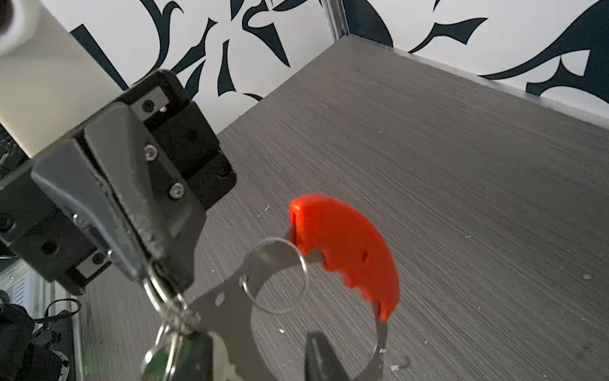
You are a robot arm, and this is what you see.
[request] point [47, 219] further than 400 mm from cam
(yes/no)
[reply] No
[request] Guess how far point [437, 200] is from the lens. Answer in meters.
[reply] Approximately 0.481 m
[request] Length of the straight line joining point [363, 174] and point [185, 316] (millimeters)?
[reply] Approximately 461 mm
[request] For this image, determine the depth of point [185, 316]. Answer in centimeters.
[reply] Approximately 9.8 cm
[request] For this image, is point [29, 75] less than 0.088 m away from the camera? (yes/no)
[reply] No
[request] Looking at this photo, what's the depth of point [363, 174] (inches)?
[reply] Approximately 21.3 in
